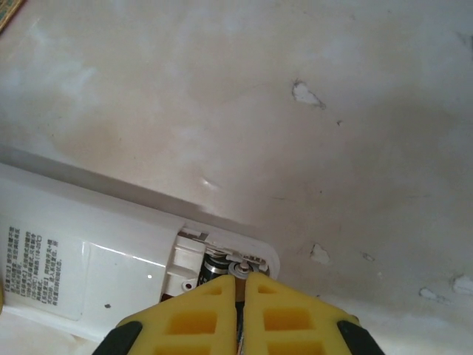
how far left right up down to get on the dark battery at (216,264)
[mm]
Left: 7 mm and up: 6 mm

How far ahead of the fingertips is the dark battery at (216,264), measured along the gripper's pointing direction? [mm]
6 mm

